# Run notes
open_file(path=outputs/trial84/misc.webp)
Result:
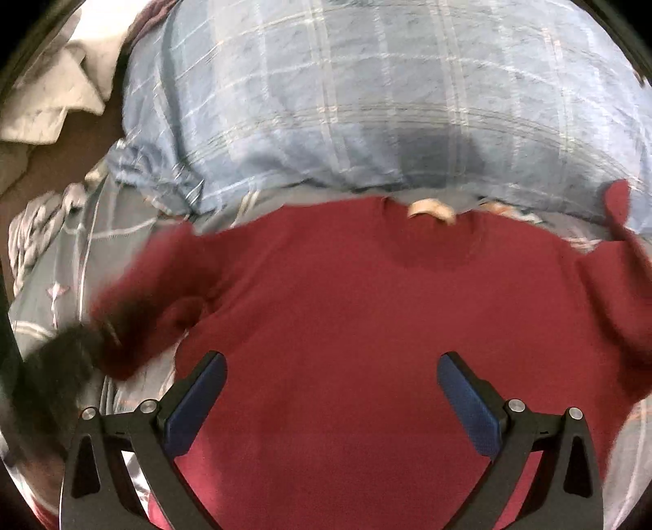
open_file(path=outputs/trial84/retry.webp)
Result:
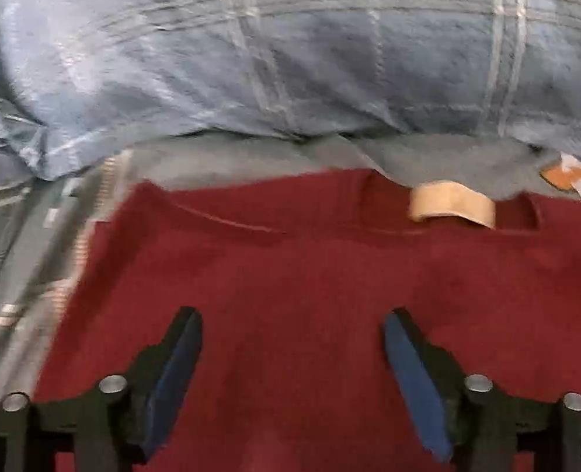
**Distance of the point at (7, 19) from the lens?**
217 mm

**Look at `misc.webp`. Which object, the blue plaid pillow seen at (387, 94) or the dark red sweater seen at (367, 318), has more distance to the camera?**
the blue plaid pillow

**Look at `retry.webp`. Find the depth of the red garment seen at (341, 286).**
135 mm

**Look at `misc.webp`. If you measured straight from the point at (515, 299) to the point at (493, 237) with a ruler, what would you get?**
69 mm

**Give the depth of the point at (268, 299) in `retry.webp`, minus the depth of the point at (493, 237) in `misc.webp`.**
-54 mm

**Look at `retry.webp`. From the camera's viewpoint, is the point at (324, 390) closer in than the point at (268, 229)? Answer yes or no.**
yes

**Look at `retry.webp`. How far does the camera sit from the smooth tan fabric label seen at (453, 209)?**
159 mm

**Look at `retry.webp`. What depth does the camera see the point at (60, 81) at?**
247 mm

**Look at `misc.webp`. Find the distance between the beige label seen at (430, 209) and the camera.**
223 mm

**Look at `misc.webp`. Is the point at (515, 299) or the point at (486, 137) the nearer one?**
the point at (515, 299)

